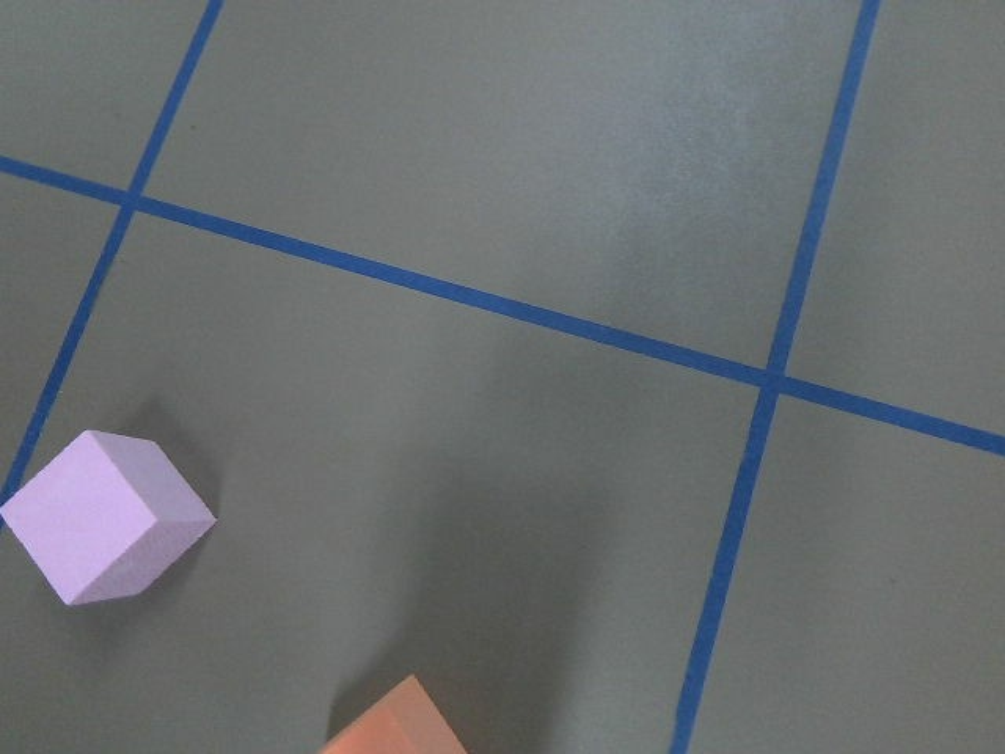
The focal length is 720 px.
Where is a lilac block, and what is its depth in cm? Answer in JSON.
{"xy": [110, 514], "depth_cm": 35.8}
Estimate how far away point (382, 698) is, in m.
0.37
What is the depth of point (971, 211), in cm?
39.8
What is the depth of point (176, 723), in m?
0.39
